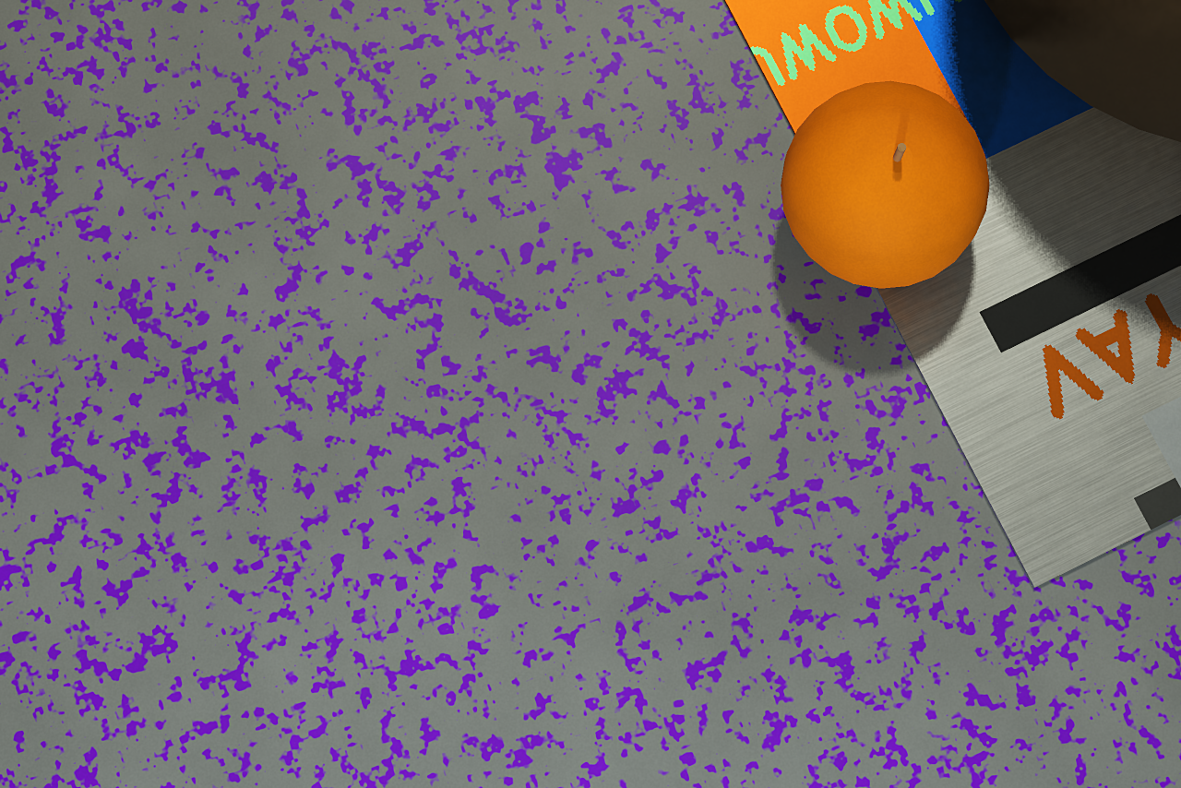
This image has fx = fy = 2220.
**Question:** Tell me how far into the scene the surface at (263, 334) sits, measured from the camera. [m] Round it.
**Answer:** 0.69 metres

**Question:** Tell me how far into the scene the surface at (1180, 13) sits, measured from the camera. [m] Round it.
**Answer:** 0.61 metres

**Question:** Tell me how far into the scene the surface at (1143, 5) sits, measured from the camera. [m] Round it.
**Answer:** 0.62 metres

